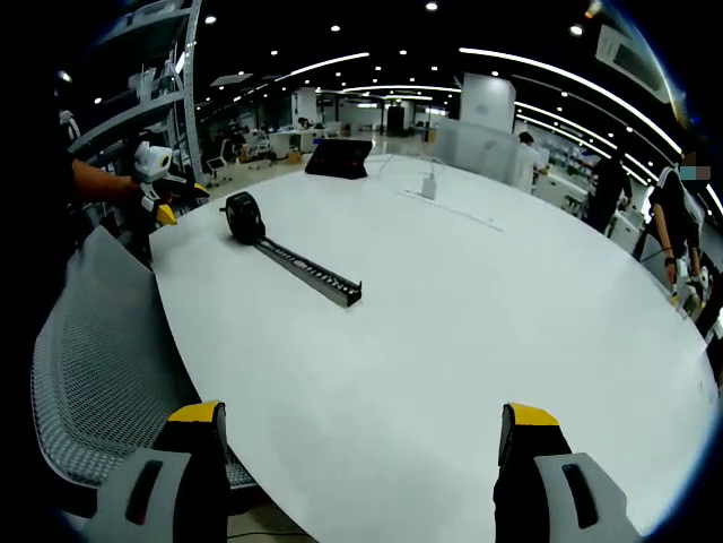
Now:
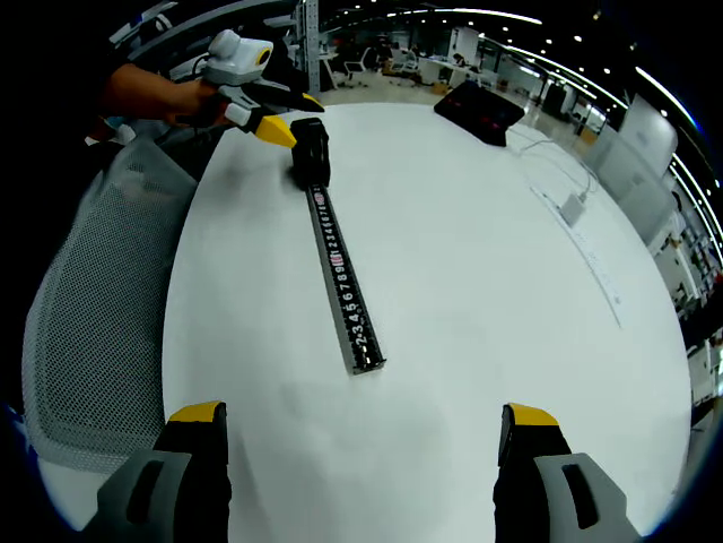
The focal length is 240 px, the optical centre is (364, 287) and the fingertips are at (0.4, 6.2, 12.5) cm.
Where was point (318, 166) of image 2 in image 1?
[254, 227]
